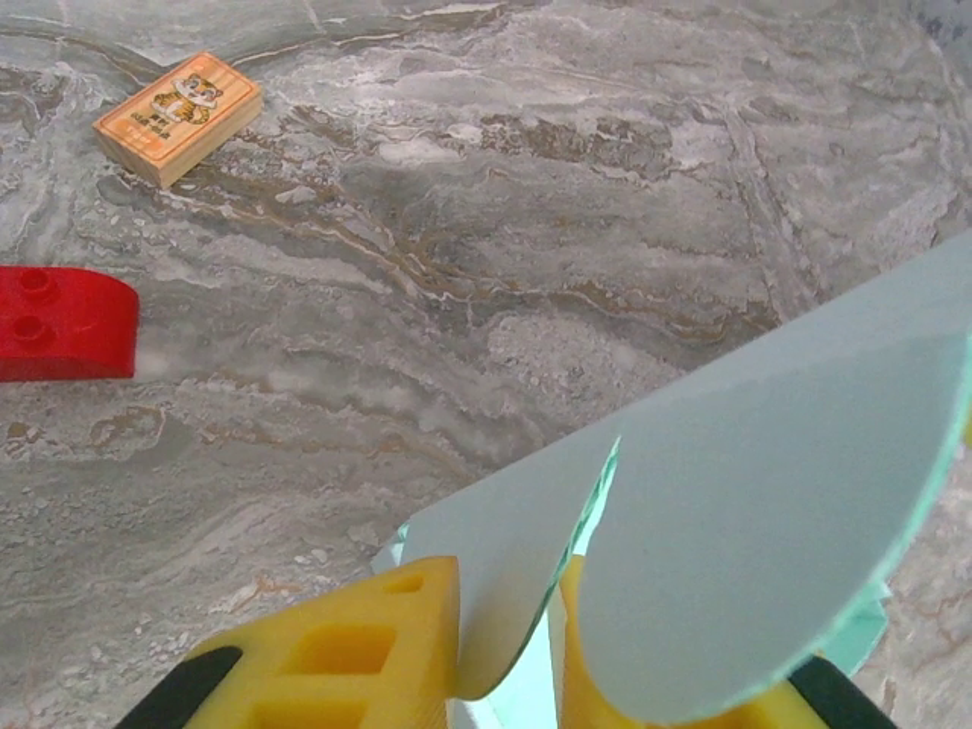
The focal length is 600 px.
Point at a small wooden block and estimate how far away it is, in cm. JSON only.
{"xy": [178, 114], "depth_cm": 23.2}
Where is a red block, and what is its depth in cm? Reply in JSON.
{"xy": [61, 322], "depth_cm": 18.4}
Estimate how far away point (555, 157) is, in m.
0.310
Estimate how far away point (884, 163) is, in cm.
41.1
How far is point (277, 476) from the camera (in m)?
0.203
